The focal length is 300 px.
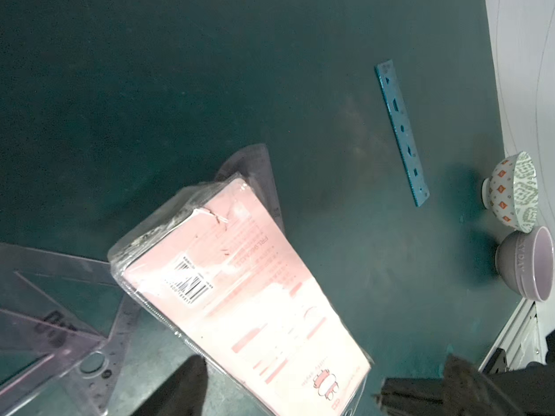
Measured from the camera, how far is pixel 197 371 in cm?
9.4

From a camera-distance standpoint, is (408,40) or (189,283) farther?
(408,40)

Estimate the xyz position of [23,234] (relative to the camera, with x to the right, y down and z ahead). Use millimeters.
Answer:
(-114, 11, 159)

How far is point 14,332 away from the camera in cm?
15.6

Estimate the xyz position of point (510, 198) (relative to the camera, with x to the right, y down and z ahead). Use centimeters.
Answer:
(33.1, -1.3, 37.2)

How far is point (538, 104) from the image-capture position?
18.48 inches

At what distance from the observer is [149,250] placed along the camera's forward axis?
0.156m

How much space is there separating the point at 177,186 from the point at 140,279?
60mm

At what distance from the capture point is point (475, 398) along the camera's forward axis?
0.071 metres

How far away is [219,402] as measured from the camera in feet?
0.667

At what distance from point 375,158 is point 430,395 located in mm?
222

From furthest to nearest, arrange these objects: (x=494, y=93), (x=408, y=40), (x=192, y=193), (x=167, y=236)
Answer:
(x=494, y=93)
(x=408, y=40)
(x=192, y=193)
(x=167, y=236)

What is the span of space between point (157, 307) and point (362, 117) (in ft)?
0.755

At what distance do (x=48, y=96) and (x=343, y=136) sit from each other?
0.660 ft

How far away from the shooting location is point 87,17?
174 mm

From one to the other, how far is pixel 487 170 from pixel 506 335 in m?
0.278

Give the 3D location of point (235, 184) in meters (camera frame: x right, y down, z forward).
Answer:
(-0.022, -0.013, 0.177)

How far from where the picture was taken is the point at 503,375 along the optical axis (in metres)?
0.112

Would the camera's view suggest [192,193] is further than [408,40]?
No

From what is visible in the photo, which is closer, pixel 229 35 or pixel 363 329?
pixel 229 35

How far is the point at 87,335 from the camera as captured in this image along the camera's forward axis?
0.170 metres

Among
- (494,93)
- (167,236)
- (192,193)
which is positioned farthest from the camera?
(494,93)

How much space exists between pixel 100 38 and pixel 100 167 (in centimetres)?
6.5
